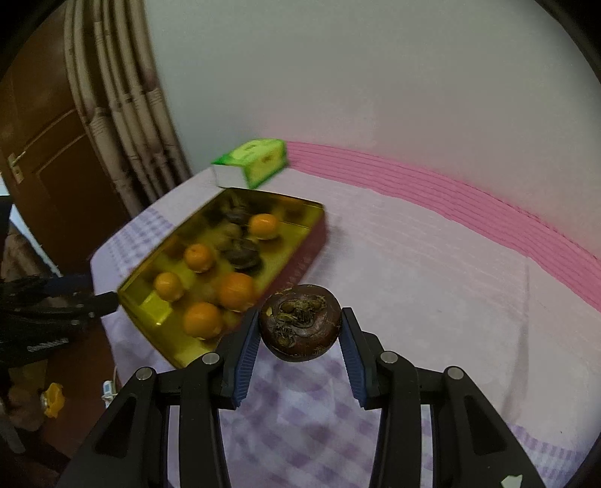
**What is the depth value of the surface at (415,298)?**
22.1 cm

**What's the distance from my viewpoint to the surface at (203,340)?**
21.8 cm

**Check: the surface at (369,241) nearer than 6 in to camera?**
nope

